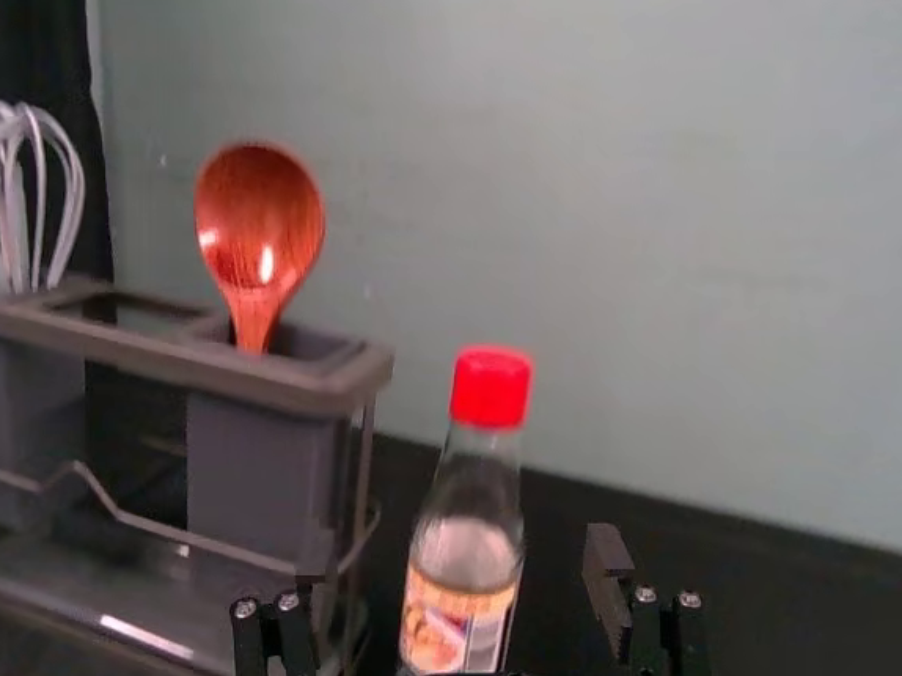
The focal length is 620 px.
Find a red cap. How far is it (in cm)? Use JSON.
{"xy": [491, 392], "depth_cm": 22.2}
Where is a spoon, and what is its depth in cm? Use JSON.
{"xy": [260, 216], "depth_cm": 27.5}
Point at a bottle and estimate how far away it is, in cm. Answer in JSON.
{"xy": [467, 552], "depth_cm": 23.7}
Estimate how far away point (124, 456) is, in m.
0.468
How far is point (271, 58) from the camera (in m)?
0.795
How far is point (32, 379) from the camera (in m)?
0.290
